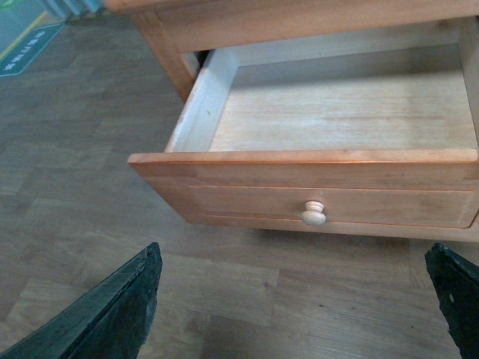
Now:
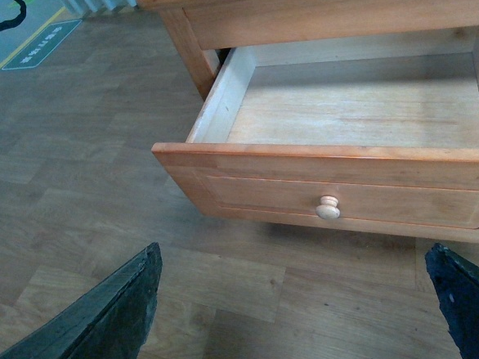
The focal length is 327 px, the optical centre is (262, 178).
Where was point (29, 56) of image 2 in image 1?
[13, 62]
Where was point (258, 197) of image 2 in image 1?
[242, 204]
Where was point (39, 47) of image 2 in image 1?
[22, 53]
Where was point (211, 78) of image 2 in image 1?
[190, 81]
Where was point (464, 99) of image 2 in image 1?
[451, 92]
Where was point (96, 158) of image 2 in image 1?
[83, 165]
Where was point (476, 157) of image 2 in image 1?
[461, 157]
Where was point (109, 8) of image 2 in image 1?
[92, 10]
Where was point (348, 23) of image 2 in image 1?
[327, 20]
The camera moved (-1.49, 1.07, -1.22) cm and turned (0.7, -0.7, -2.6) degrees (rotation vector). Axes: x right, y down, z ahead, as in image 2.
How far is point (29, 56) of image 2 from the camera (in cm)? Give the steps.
Match in image 1: (13, 62)
Lens distortion: small
With the camera's turn undone = (13, 62) rotated by (-0.7, 0.7, 2.6) degrees = (26, 57)
Parallax in x = 26 - 29 = -3 px, too small to triangulate
Depth by eye ≈ 161.1 cm
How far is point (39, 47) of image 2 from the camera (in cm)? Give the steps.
Match in image 1: (22, 53)
Lens distortion: small
With the camera's turn undone = (22, 53) rotated by (-0.7, 0.7, 2.6) degrees = (35, 48)
Parallax in x = 35 - 39 = -4 px, too small to triangulate
Depth by eye ≈ 164.3 cm
